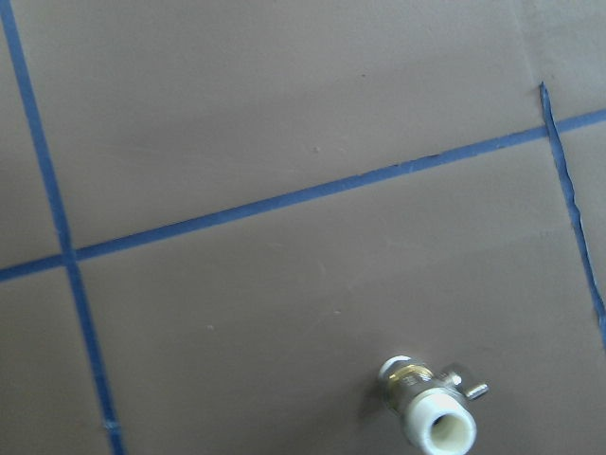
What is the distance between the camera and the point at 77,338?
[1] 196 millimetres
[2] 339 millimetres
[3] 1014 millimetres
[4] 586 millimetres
2
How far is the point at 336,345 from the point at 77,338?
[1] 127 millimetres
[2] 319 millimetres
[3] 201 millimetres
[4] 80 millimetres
3
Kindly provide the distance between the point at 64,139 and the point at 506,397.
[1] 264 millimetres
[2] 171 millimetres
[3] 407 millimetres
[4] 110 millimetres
3
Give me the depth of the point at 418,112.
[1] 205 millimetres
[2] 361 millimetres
2
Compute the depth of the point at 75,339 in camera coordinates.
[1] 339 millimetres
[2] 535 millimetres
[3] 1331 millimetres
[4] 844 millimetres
1
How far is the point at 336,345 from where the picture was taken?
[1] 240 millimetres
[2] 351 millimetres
2
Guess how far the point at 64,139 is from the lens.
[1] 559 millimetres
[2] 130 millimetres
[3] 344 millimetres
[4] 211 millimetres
3
